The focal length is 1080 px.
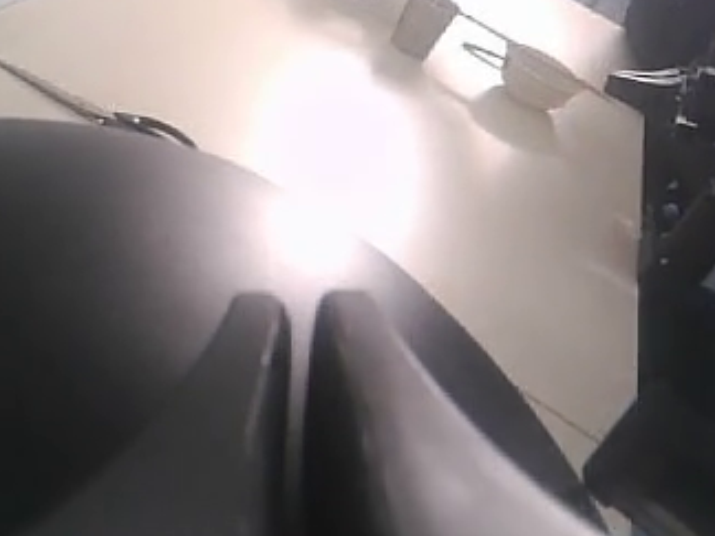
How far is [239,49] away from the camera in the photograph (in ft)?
3.365

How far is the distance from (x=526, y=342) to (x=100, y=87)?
1.317ft

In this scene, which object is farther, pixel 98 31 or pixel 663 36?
pixel 663 36

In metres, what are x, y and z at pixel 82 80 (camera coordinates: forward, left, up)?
(0.841, 0.218, 0.147)

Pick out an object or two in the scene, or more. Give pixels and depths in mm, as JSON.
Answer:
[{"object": "white cup", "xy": [537, 78], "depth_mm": 1292}, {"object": "grey cup", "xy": [424, 18], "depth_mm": 1216}]

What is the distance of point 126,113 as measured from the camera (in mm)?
824

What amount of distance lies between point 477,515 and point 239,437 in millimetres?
23

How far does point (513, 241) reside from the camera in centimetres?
102.4

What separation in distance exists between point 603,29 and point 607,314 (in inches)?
32.23

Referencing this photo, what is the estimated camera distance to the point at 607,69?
1.559m

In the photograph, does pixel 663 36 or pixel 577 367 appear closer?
pixel 577 367

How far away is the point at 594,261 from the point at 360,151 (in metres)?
0.260

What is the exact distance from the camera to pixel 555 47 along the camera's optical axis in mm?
1511

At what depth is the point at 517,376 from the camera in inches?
33.97

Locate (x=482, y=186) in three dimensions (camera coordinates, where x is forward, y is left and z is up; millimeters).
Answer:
(1078, -123, 81)

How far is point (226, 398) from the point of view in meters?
0.103

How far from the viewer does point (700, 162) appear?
122.4 cm
